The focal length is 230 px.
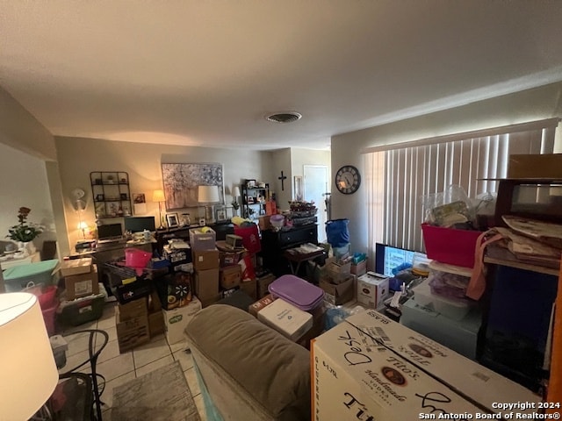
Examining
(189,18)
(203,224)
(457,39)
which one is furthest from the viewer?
(203,224)

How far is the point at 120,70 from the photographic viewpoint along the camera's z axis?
1.45 meters

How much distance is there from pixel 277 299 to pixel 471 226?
1024 millimetres

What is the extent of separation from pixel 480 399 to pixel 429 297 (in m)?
0.67

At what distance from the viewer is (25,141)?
209 centimetres

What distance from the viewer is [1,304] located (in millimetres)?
841

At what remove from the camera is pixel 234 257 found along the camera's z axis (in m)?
2.62

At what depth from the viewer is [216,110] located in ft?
7.51

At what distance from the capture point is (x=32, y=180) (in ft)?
10.8

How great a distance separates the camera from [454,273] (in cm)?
103

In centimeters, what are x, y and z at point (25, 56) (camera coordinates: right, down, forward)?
(-142, -86, 126)

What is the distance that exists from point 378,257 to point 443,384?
297 cm

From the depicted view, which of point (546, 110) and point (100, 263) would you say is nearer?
point (546, 110)

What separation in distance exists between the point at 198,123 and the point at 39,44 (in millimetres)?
1612

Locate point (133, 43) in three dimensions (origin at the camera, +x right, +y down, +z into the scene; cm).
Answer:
(-77, -87, 118)

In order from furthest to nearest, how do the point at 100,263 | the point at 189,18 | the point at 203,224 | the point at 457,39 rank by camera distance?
1. the point at 203,224
2. the point at 100,263
3. the point at 457,39
4. the point at 189,18

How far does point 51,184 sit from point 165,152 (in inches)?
63.4

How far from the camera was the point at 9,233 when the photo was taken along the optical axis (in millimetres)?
3121

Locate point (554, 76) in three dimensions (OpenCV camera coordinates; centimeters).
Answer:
(216, -106, 179)

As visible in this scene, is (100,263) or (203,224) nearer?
(100,263)

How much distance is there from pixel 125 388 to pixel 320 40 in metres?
2.78

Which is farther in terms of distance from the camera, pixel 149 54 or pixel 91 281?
pixel 91 281

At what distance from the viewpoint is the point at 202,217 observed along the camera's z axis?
4.47 meters
